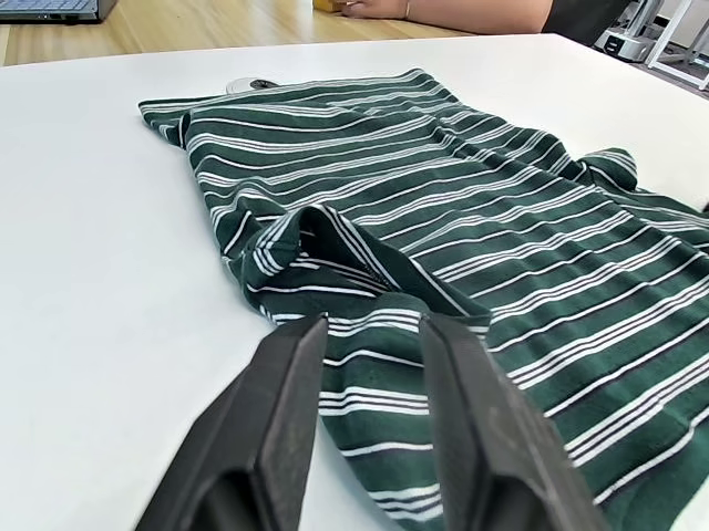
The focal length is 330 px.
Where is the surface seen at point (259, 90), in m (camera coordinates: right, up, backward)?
(-0.096, 0.186, -0.316)

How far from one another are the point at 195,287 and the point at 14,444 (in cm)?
8.9

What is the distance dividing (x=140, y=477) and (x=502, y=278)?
19.5cm

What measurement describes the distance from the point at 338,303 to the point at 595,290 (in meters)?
0.155

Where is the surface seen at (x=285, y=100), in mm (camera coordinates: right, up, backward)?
(-73, 179, -321)

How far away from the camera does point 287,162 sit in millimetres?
256

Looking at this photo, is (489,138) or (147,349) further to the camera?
(489,138)

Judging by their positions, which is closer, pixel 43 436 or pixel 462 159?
pixel 43 436

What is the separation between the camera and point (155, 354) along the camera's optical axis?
0.490 feet

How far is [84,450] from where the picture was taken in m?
0.122

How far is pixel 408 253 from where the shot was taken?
0.667 feet

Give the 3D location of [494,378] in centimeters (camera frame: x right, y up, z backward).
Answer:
(2.5, -1.8, -6.4)

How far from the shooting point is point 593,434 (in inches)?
5.70

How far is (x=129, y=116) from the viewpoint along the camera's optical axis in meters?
0.262

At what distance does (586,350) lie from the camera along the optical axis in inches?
6.69

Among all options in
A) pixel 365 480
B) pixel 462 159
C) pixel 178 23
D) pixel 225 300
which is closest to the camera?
pixel 365 480

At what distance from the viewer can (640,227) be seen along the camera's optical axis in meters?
0.246

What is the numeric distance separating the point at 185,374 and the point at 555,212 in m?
0.265

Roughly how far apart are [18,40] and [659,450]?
2.144 feet

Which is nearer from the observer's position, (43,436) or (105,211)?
(43,436)

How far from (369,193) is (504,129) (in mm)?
180

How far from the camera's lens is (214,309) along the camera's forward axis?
16.7cm

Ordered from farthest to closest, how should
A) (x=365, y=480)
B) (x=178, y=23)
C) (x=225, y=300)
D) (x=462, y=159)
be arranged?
1. (x=178, y=23)
2. (x=462, y=159)
3. (x=225, y=300)
4. (x=365, y=480)
